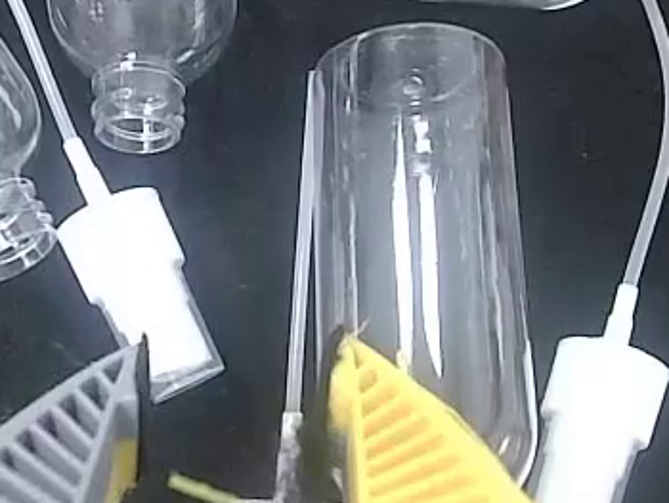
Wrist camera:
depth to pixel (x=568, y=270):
0.234 meters.
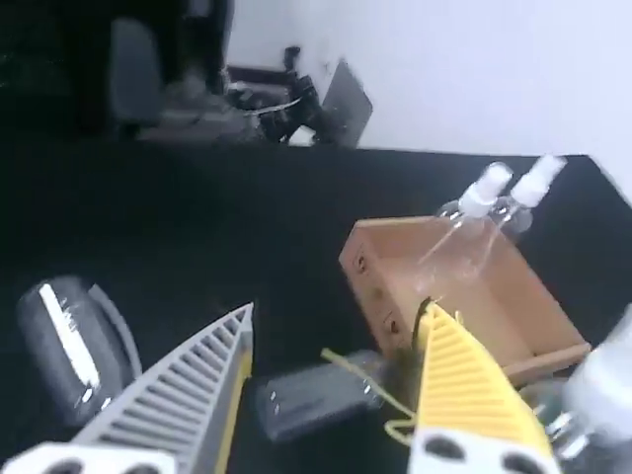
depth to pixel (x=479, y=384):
0.094 meters.
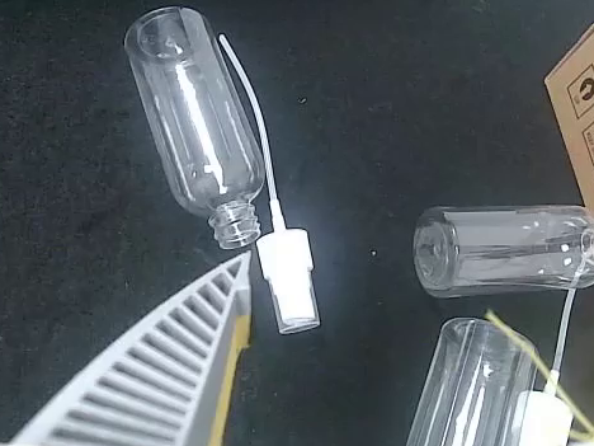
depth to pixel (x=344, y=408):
0.262 meters.
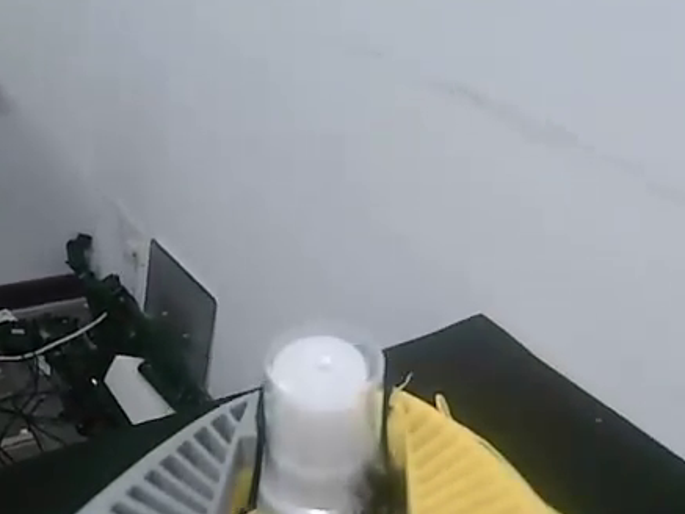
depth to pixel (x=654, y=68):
0.542 meters.
